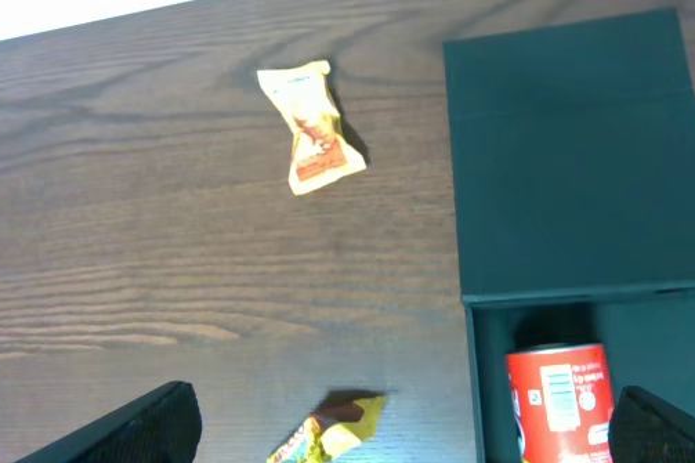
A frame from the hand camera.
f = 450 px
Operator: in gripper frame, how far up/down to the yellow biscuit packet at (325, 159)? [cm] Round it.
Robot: Down by 3 centimeters.
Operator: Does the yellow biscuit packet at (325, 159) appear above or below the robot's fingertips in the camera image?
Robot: Above.
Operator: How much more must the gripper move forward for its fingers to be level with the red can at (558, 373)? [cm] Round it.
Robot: Roughly 15 centimeters.
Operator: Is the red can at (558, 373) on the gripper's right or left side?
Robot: Right.
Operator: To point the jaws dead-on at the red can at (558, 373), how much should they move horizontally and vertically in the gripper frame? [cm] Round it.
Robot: Right by 10 centimeters; down by 12 centimeters.
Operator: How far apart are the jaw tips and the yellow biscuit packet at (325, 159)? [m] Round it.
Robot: Roughly 0.31 meters.
